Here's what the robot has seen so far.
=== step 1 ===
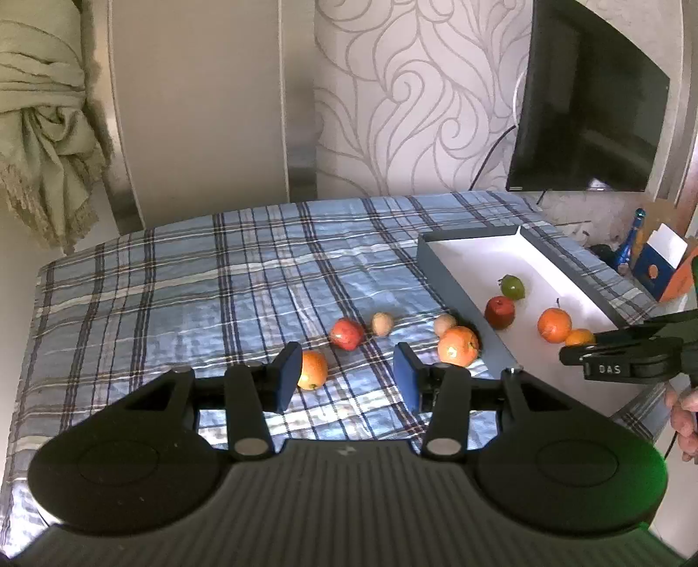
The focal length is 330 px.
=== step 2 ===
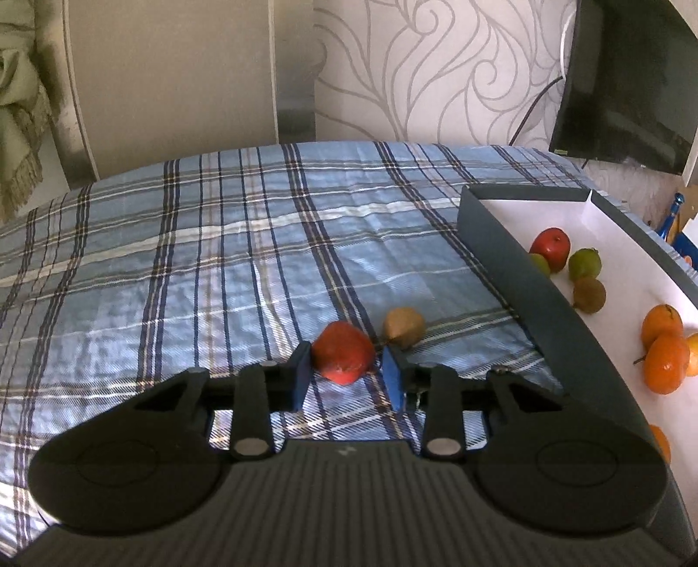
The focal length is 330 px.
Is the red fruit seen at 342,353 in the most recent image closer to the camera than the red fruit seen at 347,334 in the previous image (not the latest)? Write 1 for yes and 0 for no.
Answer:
1
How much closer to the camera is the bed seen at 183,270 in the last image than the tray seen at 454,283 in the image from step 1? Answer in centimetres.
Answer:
10.6
